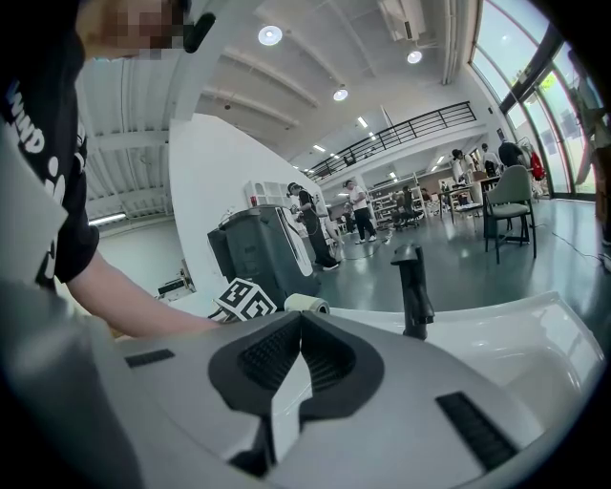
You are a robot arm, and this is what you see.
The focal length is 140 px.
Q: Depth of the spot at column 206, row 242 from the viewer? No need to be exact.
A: 119 cm
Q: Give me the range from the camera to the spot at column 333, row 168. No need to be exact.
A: 616 cm
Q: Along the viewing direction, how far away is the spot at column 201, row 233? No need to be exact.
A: 118 cm
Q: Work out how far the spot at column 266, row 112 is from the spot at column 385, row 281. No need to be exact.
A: 686 cm
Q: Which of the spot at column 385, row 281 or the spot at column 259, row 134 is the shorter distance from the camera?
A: The spot at column 385, row 281
